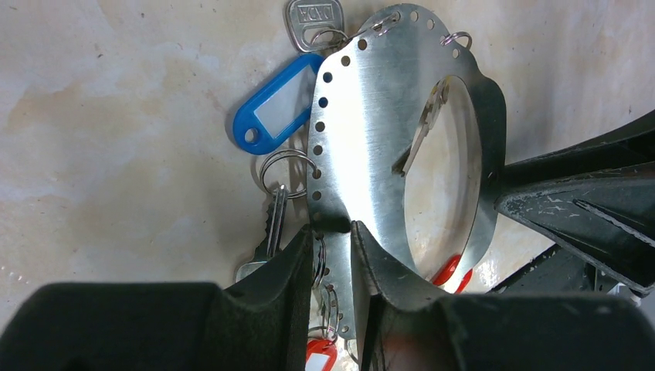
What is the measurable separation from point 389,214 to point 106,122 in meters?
0.121

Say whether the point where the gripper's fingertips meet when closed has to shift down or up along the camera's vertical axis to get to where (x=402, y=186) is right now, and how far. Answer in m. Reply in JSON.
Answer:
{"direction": "up", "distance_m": 0.019}

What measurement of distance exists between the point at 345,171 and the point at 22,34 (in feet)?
0.369

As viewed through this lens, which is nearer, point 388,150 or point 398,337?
point 398,337

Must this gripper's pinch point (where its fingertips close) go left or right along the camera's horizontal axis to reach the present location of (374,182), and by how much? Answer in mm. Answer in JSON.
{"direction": "right", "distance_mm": 19}

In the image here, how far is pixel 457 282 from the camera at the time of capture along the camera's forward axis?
0.208 meters

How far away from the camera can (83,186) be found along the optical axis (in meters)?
0.107

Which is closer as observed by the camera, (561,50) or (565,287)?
(561,50)

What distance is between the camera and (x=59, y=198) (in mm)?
104

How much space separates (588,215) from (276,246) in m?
0.154

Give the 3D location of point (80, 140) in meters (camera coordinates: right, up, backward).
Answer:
(-0.079, 0.014, -0.104)

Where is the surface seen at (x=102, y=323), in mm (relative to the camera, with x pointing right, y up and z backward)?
(-22, -13, -31)

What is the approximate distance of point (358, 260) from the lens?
12.1 cm

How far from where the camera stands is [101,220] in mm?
111

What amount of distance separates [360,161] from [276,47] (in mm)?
58

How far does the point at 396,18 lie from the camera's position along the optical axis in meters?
0.138

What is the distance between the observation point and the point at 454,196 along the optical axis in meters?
0.198

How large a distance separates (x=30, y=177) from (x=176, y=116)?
0.150 ft

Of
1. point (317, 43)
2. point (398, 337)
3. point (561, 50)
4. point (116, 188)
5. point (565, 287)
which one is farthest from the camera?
point (565, 287)

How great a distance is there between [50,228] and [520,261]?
0.279 metres

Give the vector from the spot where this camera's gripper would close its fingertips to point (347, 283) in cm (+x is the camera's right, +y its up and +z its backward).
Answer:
(0.7, -2.8, -1.2)

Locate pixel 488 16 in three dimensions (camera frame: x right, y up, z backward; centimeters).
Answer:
(8.5, 9.2, -18.0)

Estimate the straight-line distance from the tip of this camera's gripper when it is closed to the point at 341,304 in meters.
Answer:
0.040

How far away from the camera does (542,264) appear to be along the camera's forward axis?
10.47 inches

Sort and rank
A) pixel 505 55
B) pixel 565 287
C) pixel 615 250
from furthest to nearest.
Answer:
pixel 565 287, pixel 505 55, pixel 615 250

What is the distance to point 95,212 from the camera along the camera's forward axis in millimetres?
110

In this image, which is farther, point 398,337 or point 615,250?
point 615,250
